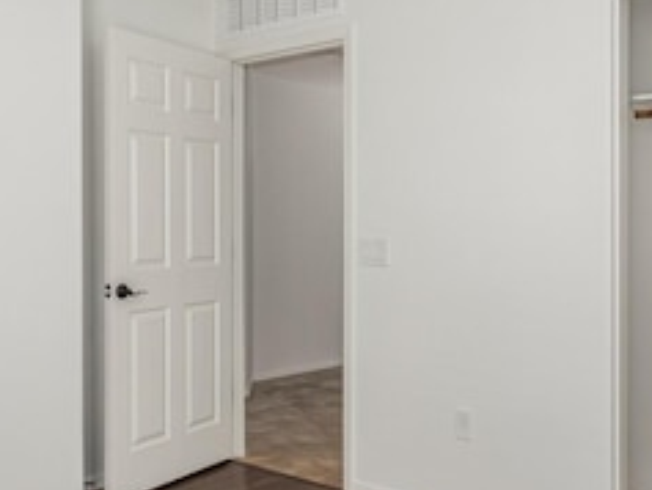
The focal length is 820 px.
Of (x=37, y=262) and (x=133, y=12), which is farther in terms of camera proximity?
(x=133, y=12)

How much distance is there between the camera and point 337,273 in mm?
7208

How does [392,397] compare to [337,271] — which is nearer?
[392,397]

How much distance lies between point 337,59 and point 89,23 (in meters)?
2.68

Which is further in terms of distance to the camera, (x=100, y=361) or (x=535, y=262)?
(x=100, y=361)

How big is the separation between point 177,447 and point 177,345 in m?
0.49

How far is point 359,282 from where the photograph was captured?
382cm

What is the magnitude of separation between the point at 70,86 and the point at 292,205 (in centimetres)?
332

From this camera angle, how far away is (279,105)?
6.64m

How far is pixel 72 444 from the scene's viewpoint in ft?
11.8

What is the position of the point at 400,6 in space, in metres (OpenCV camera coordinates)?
(0.34, -1.06, 3.61)

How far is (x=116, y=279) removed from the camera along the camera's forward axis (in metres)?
3.77

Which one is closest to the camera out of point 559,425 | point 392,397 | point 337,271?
point 559,425

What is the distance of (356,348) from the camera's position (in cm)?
382

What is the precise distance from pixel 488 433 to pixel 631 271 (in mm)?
885

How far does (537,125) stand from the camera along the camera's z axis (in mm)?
3164

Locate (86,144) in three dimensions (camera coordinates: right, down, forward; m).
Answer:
(-1.13, -0.48, 3.99)

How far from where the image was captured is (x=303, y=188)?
6.83m

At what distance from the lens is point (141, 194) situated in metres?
3.86

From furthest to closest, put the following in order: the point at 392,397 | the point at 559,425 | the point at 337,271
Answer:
the point at 337,271 > the point at 392,397 > the point at 559,425

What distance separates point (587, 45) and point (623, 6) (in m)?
0.19

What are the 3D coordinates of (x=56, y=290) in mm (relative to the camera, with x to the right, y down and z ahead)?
(-1117, 186, 3531)

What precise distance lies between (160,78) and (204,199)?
0.64 m
